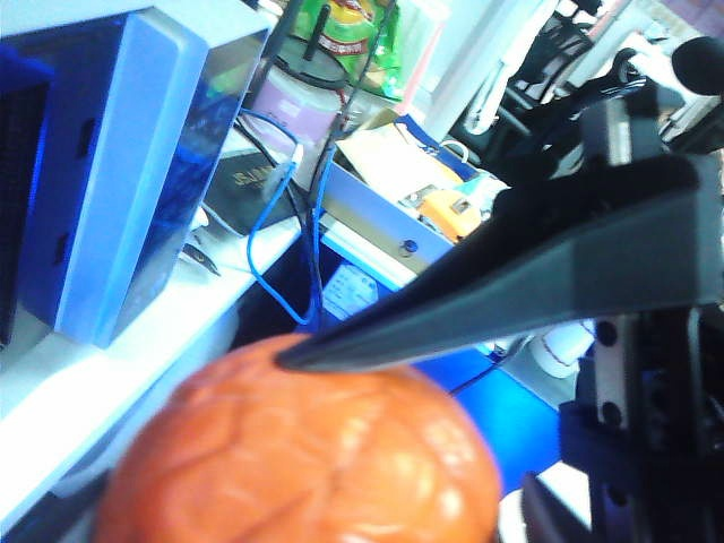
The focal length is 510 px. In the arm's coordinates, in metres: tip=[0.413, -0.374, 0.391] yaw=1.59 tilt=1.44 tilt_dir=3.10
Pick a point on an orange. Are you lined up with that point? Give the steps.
Orange: at (300, 447)
Where the gripper would land if it went straight down: (321, 478)
Offset right in the picture: about -0.010 m
Offset up in the picture: about -0.008 m (as if seen from straight overhead; perspective puts the point's pixel above the landing spot)
Picture right, in the arm's axes = (cos(yaw), sin(yaw)) = (cos(1.59), sin(1.59)) = (-0.019, 1.000)
Picture up, in the arm's axes = (-sin(yaw), cos(yaw)) = (-1.000, -0.019)
Move = offset right * picture right + offset up * picture up = -0.010 * (-0.019, 1.000) + (-0.008) * (-1.000, -0.019) = (0.008, -0.010) m
New position = tip + move = (0.413, -0.374) + (0.008, -0.010) = (0.421, -0.384) m
Distance to move = sqrt(0.008^2 + (-0.010)^2) = 0.013 m
Lined up (within 0.02 m)? 0.013 < 0.02, so yes
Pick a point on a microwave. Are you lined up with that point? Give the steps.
Microwave: at (108, 170)
Where the gripper would land if it went straight down: (321, 478)
Offset right in the picture: about -0.106 m
Offset up in the picture: about 0.197 m
Picture right, in the arm's axes = (cos(yaw), sin(yaw)) = (cos(1.59), sin(1.59)) = (-0.019, 1.000)
Picture up, in the arm's axes = (-sin(yaw), cos(yaw)) = (-1.000, -0.019)
Move = offset right * picture right + offset up * picture up = -0.106 * (-0.019, 1.000) + 0.197 * (-1.000, -0.019) = (-0.195, -0.110) m
New position = tip + move = (0.413, -0.374) + (-0.195, -0.110) = (0.218, -0.484) m
Distance to move = sqrt((-0.195)^2 + (-0.110)^2) = 0.224 m
Lined up (within 0.02 m)? 0.224 >= 0.02, so no
